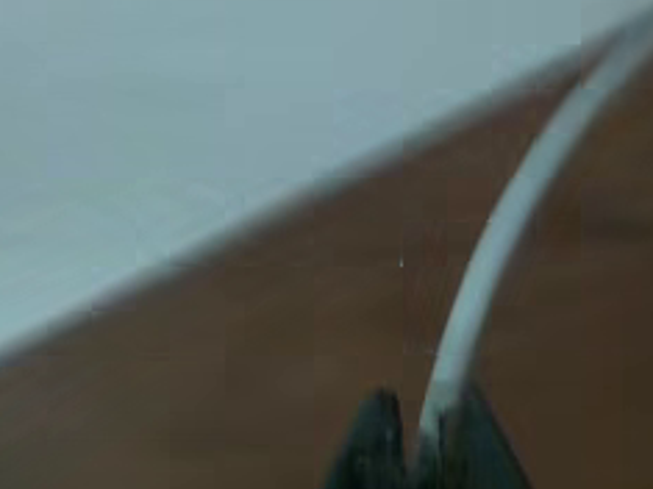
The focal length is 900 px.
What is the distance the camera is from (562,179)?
15.74 inches

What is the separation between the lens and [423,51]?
419 millimetres

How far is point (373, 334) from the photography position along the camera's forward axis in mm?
429

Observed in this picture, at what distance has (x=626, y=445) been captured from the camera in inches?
13.42

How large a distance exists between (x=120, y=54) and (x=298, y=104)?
88 millimetres

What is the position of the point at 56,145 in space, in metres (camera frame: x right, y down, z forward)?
(-0.131, -0.049, 0.448)

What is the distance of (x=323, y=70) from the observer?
0.423 metres

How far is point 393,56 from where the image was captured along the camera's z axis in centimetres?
42.0

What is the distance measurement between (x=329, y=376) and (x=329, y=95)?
134 millimetres

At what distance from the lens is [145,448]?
48.9 cm

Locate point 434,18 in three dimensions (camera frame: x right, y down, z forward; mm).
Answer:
(50, -104, 402)

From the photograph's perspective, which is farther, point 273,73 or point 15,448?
point 15,448

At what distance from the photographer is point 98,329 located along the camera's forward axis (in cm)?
54.8

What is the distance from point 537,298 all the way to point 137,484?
23.0 cm

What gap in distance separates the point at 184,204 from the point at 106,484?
15.0 centimetres

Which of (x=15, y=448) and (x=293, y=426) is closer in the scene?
(x=293, y=426)
